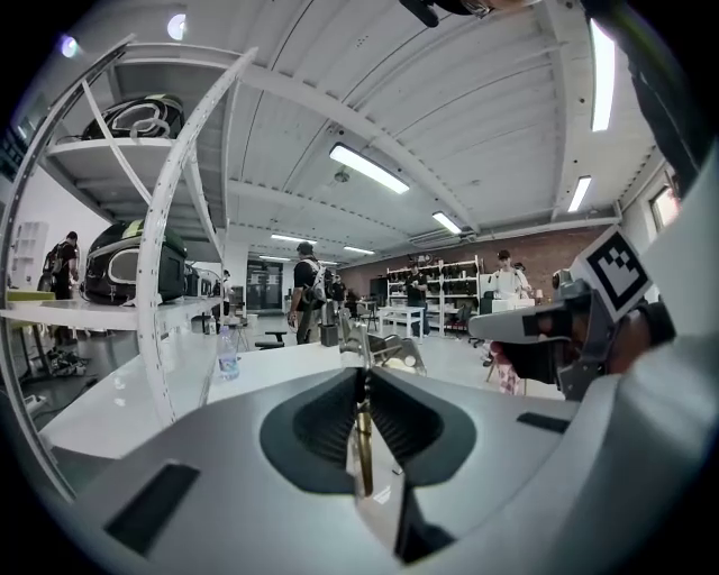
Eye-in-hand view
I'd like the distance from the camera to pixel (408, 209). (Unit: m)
From the viewpoint of this photo, pixel (408, 209) is 3.311 metres away.
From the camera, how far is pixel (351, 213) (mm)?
Pixel (351, 213) appears at a camera distance of 3491 millimetres.
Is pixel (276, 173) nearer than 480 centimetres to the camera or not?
yes
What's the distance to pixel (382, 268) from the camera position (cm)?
Measured from the camera, pixel (382, 268) is 518.6 centimetres away.
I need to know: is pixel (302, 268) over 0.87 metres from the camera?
yes
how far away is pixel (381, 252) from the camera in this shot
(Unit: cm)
Seen from the camera, pixel (381, 252) lies at a depth of 527.4 centimetres.
